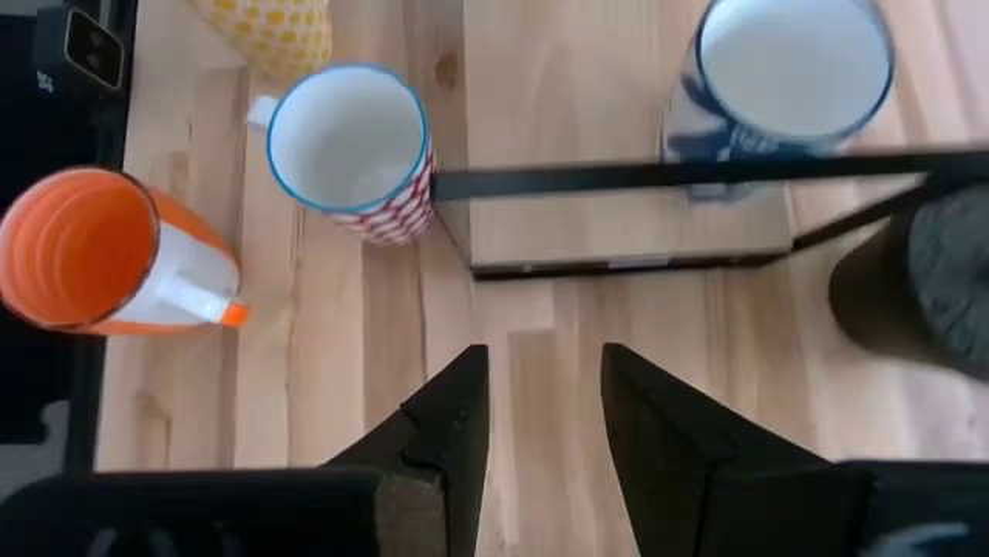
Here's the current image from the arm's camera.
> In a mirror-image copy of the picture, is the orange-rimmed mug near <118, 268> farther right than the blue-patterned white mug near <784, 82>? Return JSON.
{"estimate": "yes"}
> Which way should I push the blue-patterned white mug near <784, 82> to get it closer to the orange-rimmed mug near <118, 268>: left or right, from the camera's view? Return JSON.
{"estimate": "left"}
